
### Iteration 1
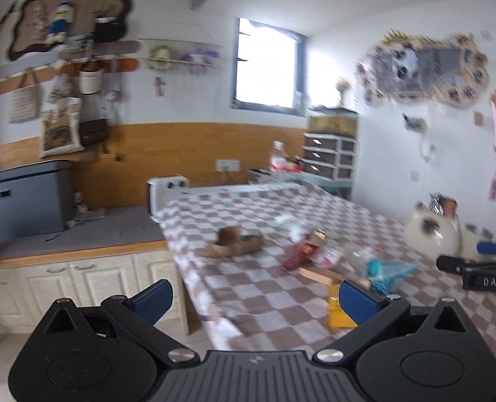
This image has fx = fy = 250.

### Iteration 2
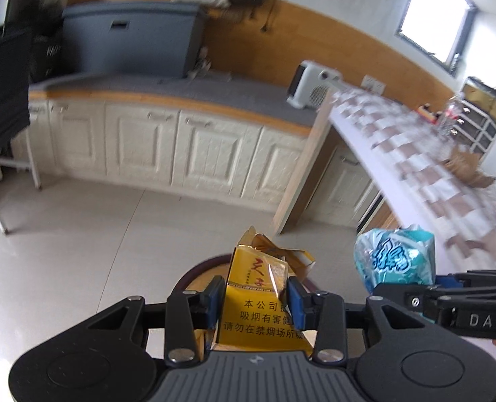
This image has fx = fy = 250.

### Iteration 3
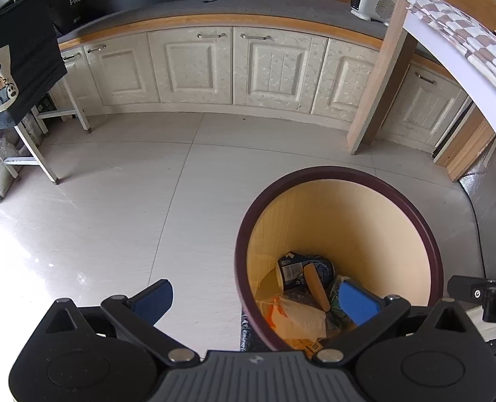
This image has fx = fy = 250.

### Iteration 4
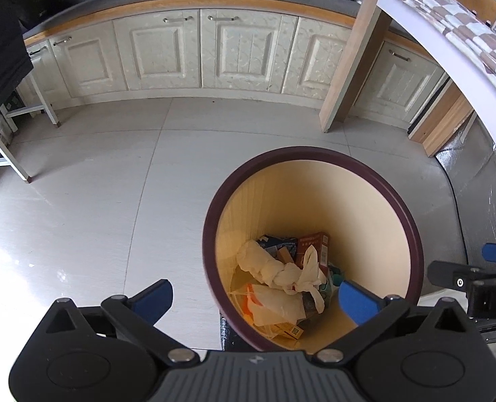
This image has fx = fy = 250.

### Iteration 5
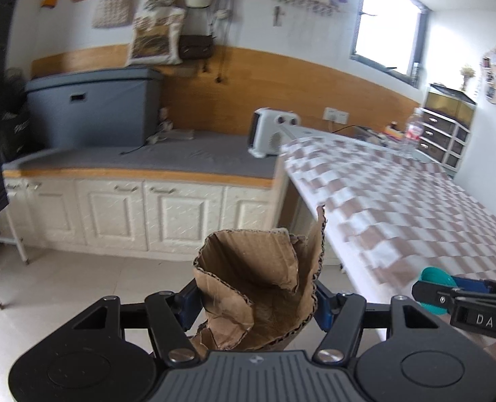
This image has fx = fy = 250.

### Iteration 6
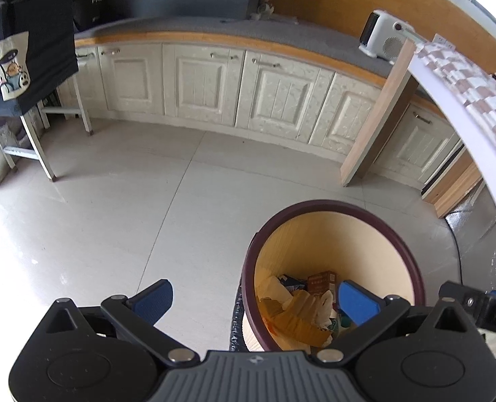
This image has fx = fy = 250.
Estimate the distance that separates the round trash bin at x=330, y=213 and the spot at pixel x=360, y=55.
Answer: 0.87 m
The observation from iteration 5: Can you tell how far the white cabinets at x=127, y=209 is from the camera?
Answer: 1.04 m
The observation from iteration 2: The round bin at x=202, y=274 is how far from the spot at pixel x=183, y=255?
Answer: 0.63 m
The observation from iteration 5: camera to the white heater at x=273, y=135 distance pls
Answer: 1.13 m
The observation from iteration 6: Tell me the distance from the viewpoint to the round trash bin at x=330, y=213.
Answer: 0.35 m
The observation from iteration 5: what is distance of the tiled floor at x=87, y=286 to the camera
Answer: 0.94 m
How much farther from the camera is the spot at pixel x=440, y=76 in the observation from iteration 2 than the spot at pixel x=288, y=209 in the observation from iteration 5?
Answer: 0.24 m
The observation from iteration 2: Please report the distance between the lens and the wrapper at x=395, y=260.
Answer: 0.15 m
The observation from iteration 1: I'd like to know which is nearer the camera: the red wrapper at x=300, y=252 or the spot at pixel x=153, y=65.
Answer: the red wrapper at x=300, y=252
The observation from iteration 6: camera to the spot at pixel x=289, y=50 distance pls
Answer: 0.77 m
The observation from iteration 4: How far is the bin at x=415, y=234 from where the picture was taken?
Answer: 0.25 m
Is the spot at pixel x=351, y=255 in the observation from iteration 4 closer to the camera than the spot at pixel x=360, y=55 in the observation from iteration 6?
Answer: yes
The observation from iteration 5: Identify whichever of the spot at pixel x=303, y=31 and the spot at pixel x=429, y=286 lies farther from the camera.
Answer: the spot at pixel x=303, y=31
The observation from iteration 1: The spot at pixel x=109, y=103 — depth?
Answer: 1.34 m
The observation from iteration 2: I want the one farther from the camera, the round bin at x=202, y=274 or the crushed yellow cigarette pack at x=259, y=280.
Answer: the round bin
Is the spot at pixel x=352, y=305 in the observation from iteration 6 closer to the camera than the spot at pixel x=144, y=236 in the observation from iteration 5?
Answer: yes
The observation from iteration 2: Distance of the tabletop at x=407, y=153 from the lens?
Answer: 0.37 m
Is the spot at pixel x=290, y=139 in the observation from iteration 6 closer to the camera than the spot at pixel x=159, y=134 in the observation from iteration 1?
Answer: yes
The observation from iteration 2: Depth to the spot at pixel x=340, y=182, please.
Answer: 1.17 m
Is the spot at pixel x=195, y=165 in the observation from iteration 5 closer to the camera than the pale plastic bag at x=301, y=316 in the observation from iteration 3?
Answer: no
